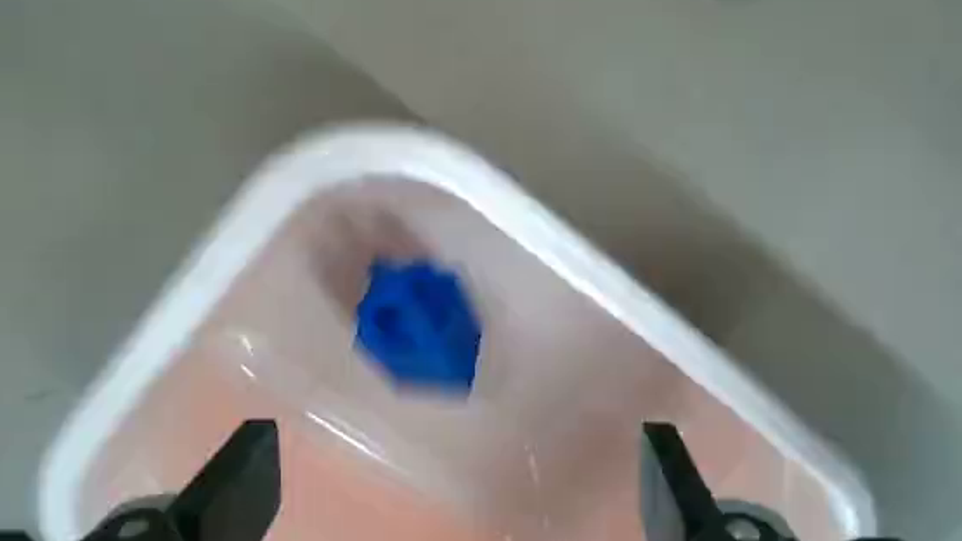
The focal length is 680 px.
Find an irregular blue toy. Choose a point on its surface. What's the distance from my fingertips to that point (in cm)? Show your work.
Where the fingertips would meet: pixel (463, 437), depth ≈ 15.6 cm
Irregular blue toy: pixel (416, 321), depth ≈ 34.9 cm
Forward = object depth − fingertip depth = 34.9 − 15.6 = 19.3 cm
Right of the fingertips ≈ -3.4 cm
Down from the fingertips ≈ 0.2 cm
Total distance = √(forward² + right² + down²) = √(19.3² + (-3.4)² + 0.2²) = 19.6 cm
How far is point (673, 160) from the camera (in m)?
0.393
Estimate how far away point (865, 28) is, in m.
0.382
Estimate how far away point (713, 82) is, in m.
0.383
